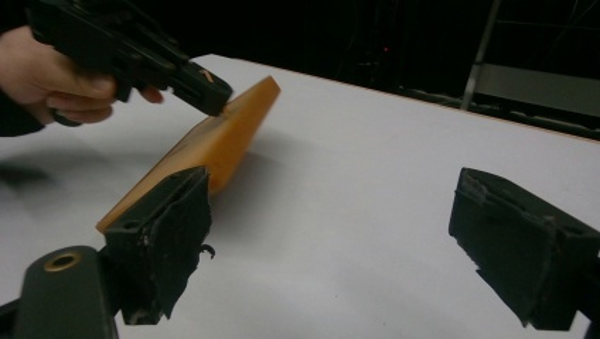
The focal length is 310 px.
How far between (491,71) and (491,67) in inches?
0.84

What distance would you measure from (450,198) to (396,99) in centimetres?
24.2

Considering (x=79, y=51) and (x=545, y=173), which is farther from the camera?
(x=545, y=173)

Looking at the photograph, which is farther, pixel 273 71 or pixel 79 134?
pixel 273 71

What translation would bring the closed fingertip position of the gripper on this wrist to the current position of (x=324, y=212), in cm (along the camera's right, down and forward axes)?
(1.3, 3.1, 15.1)

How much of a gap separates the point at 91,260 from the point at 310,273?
16.8cm

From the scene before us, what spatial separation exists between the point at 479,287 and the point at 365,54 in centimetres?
197.6

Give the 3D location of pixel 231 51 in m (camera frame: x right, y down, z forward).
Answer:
(-0.380, -0.657, 1.712)

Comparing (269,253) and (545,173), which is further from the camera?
(545,173)

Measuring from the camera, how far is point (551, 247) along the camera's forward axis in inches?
2.33

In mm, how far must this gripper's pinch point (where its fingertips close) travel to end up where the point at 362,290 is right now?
119

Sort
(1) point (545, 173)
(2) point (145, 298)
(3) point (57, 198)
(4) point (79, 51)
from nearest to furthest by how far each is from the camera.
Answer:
(2) point (145, 298)
(4) point (79, 51)
(3) point (57, 198)
(1) point (545, 173)

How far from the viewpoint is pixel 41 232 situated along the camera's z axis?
0.804ft

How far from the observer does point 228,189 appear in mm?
291

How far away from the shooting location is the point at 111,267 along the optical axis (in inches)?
2.49

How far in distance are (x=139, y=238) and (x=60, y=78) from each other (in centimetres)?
22.0

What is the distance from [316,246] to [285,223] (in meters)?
0.035

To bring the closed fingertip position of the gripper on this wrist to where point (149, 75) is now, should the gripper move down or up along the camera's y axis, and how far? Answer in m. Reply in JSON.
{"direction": "up", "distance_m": 0.072}

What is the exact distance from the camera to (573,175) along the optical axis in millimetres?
307

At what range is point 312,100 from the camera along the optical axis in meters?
0.476

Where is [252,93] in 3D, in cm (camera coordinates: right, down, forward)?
(-4.2, -6.8, 27.9)

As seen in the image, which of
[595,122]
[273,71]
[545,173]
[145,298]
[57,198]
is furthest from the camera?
[595,122]

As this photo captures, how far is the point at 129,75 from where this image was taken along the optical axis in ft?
0.684

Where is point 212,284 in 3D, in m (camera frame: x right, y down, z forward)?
(-0.058, 0.077, 0.205)

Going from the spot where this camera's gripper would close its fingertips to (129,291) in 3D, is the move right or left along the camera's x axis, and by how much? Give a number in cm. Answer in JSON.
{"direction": "left", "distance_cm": 4.5}

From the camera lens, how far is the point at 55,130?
1.295 ft

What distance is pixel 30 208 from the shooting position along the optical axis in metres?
0.270
